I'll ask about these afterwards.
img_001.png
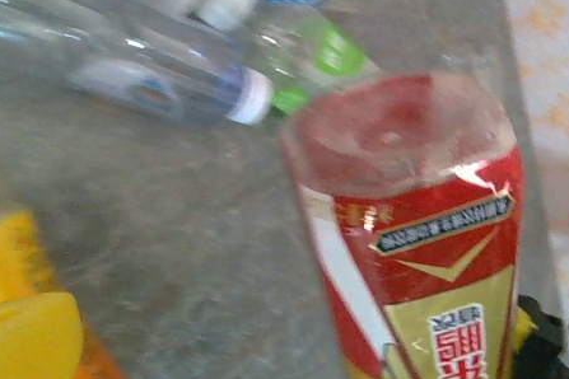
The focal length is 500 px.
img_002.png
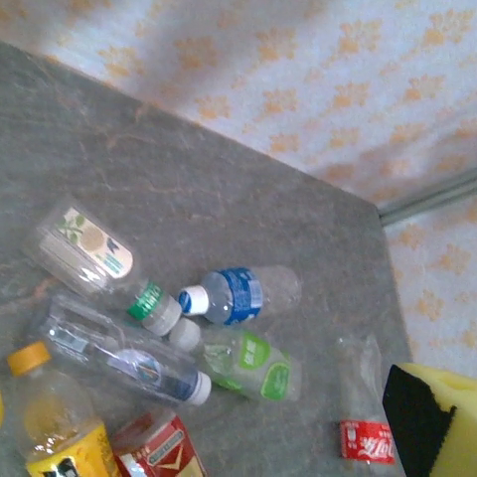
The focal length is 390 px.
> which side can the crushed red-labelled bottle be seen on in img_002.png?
left
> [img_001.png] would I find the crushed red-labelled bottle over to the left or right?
right
